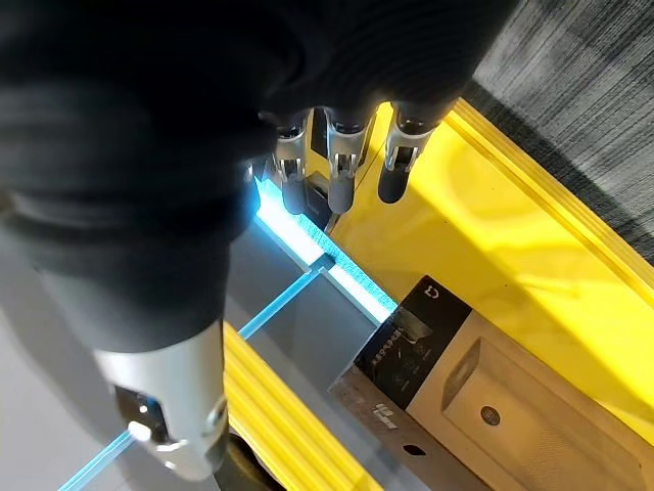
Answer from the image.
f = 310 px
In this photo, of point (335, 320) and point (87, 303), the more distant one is point (335, 320).
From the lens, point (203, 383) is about 9.1 centimetres away.
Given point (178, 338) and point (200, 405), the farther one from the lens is point (200, 405).
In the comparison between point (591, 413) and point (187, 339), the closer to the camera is point (187, 339).
